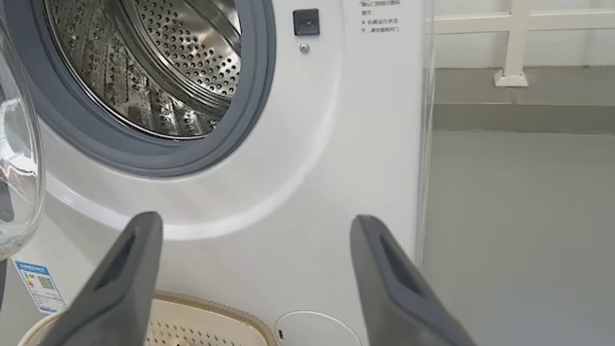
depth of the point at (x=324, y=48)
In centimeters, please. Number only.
40.4

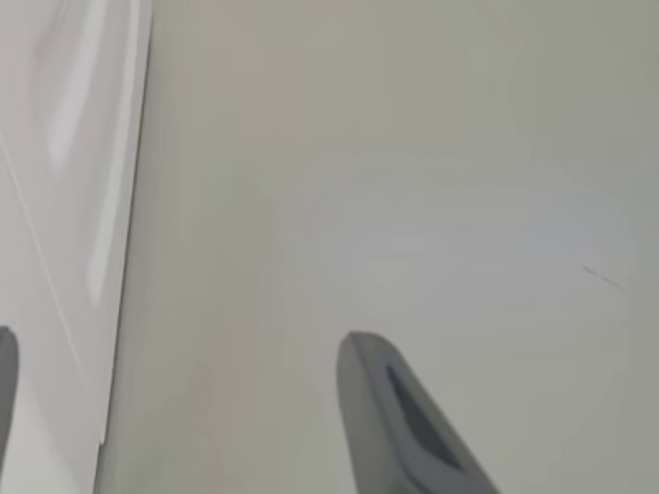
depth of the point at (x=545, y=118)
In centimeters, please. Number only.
57.2

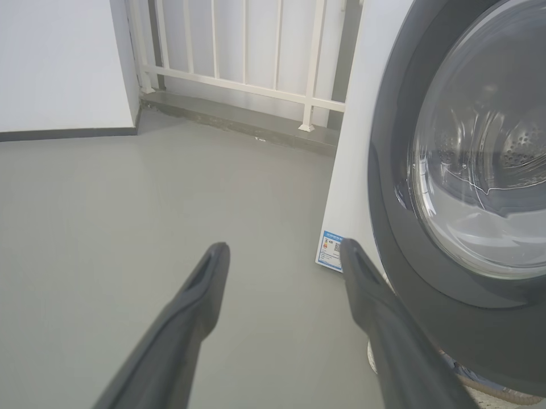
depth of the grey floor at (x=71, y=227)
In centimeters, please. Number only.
86.8

